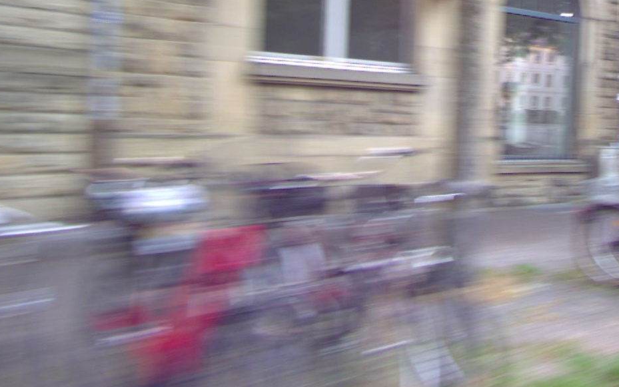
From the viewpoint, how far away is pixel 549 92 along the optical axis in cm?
1243

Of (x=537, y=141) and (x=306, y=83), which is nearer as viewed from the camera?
(x=306, y=83)

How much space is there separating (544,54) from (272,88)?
7602 millimetres

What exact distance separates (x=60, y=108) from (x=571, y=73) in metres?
7.17

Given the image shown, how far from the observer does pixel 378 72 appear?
7941 mm

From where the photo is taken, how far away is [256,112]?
7514 mm

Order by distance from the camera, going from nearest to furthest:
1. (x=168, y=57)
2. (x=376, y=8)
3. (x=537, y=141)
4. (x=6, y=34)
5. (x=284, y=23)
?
(x=6, y=34) < (x=168, y=57) < (x=376, y=8) < (x=284, y=23) < (x=537, y=141)

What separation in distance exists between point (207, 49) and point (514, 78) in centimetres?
1016

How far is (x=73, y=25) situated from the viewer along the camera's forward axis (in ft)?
21.9

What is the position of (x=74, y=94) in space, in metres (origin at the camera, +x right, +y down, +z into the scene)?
(-2.18, -0.92, 6.66)

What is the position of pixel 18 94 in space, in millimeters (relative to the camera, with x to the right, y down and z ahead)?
(-2554, -871, 6376)

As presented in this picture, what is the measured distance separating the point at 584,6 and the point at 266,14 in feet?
19.3

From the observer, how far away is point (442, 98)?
853 cm

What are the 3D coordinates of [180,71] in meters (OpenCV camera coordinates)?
(-1.32, -1.24, 7.16)

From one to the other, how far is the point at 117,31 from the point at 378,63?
3149 millimetres

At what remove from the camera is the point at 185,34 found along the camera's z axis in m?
7.13

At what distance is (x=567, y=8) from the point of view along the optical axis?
9846 mm

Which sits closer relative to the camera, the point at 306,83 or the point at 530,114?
the point at 306,83

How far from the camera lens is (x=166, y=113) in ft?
23.6

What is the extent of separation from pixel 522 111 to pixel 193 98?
410 inches

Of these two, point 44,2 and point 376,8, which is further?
point 376,8

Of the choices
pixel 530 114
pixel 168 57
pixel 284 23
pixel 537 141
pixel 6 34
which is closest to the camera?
pixel 6 34

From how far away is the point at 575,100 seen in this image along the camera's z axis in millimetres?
9696
